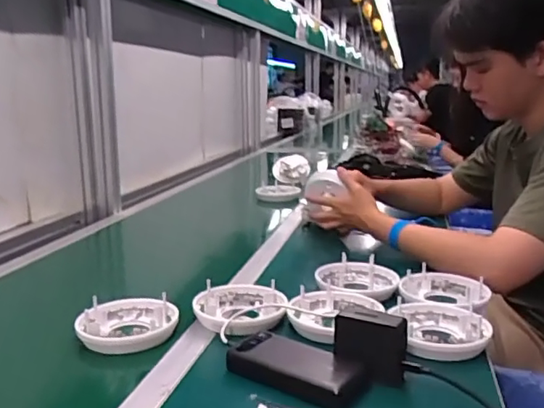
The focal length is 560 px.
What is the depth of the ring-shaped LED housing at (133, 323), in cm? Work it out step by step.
Opposite edges: (74, 325), (178, 320)
Real size ≈ 14.3 cm
Size in the image = sqrt((178 - 74)^2 + (325 - 320)^2) = 104 px
Depth = focal length * real size / size in the image = 560 * 14.3 / 104 = 77.0 cm
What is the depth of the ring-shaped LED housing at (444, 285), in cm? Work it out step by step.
Opposite edges: (400, 280), (491, 294)
Real size ≈ 14.3 cm
Size in the image = sqrt((491 - 400)^2 + (294 - 280)^2) = 92 px
Depth = focal length * real size / size in the image = 560 * 14.3 / 92 = 87.0 cm
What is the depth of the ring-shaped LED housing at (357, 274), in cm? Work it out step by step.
Opposite edges: (315, 270), (398, 287)
Real size ≈ 13.8 cm
Size in the image = sqrt((398 - 315)^2 + (287 - 270)^2) = 85 px
Depth = focal length * real size / size in the image = 560 * 13.8 / 85 = 90.9 cm
